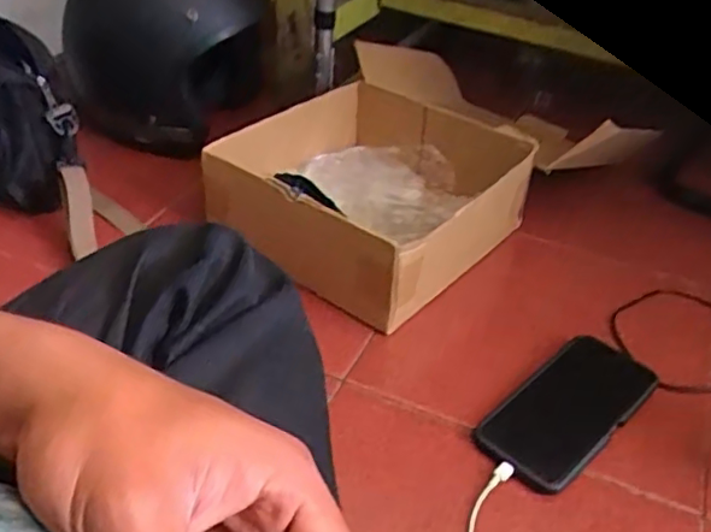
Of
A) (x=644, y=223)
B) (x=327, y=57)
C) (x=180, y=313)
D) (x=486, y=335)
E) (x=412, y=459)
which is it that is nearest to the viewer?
(x=180, y=313)

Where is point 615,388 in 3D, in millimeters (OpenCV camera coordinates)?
(211, 99, 576)

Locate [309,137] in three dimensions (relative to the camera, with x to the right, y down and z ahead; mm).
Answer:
(-54, -149, 824)

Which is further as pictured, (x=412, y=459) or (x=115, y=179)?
(x=115, y=179)

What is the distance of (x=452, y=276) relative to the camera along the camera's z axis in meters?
0.705

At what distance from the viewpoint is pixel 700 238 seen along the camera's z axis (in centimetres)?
77.1

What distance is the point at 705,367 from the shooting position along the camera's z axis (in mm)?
630

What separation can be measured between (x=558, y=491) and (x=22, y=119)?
631 mm

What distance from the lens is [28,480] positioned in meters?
0.202

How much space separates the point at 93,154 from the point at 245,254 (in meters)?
0.628

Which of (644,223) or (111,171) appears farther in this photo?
(111,171)

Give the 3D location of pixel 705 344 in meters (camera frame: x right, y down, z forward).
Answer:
(0.324, 0.073, 0.656)

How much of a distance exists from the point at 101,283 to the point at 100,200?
0.548 meters

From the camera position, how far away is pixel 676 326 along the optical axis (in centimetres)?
67.1

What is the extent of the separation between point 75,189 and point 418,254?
15.73 inches

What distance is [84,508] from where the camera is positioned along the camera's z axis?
190 mm

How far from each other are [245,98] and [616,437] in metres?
0.615

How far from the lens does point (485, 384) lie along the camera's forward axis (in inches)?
24.91

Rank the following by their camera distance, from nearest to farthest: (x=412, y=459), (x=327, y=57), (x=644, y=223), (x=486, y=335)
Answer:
(x=412, y=459)
(x=486, y=335)
(x=644, y=223)
(x=327, y=57)

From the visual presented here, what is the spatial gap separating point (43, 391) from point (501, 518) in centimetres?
38.9

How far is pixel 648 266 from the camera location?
75.6cm

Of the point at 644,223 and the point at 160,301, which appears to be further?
the point at 644,223

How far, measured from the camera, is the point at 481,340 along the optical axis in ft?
2.172
